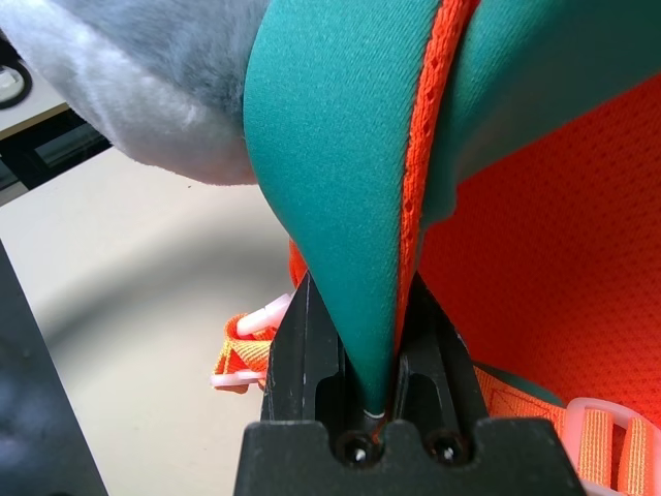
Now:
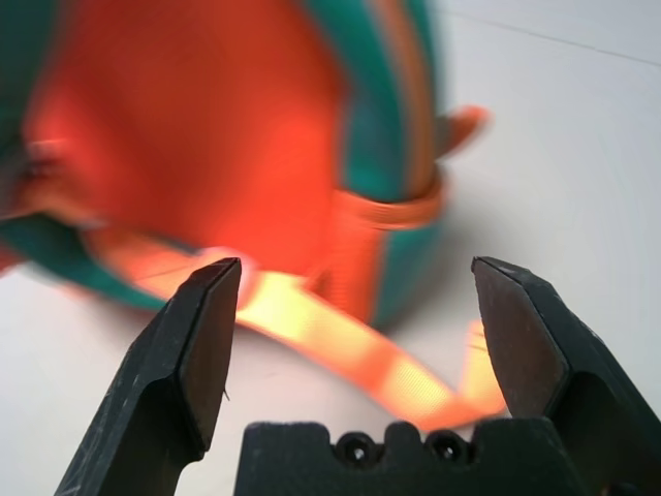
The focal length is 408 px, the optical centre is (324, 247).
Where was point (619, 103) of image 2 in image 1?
out of view
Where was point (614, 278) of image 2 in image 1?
out of view
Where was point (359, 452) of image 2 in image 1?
on the gripper
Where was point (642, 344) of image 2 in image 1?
out of view
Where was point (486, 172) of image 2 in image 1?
out of view
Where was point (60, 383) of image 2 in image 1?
out of view
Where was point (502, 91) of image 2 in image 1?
out of view
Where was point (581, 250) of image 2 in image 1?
out of view
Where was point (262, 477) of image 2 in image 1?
on the gripper
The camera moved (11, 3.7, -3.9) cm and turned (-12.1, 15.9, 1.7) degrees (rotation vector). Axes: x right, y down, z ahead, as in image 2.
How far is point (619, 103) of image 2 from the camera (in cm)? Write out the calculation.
Same point in image 1: out of view, so can't triangulate
Estimated depth ≈ 36.8 cm
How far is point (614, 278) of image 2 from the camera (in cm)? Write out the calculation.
Same point in image 1: out of view, so can't triangulate
Estimated depth ≈ 27.1 cm
